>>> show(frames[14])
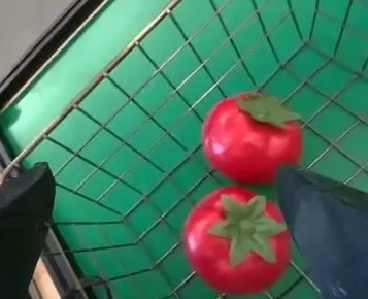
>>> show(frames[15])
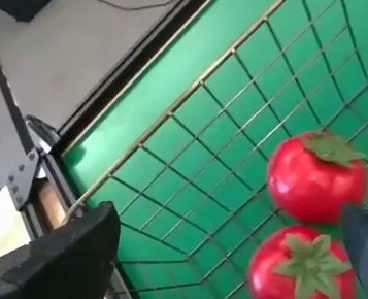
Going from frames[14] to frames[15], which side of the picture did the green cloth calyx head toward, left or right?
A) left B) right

B) right

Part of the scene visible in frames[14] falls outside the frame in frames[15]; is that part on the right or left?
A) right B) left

A) right

